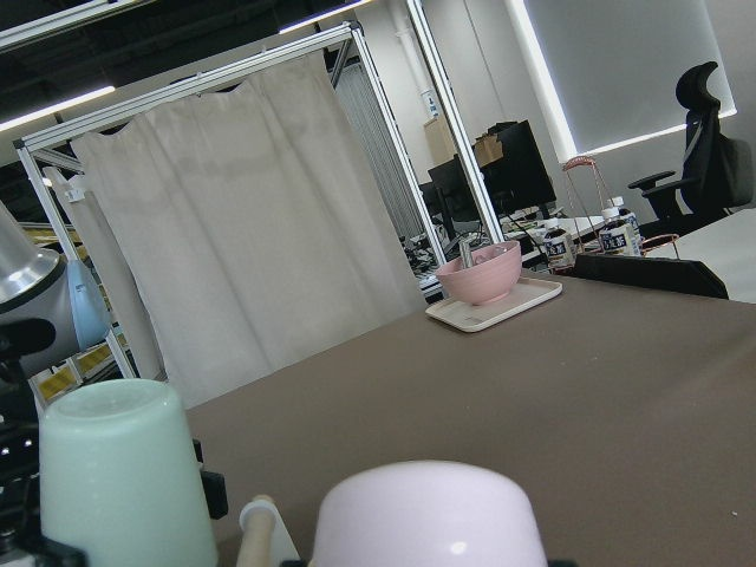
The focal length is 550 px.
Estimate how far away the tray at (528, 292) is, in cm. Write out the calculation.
Actual size ~ 25.2 cm
Edges: (441, 320), (562, 286)
Size in pixels = sqrt((562 - 441)**2 + (320 - 286)**2) = 126 px
Distance from the camera = focal length * actual size / size in pixels = 550 * 25.2 / 126 = 110.0 cm
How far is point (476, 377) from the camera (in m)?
0.81
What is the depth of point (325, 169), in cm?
190.3
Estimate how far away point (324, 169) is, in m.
1.90
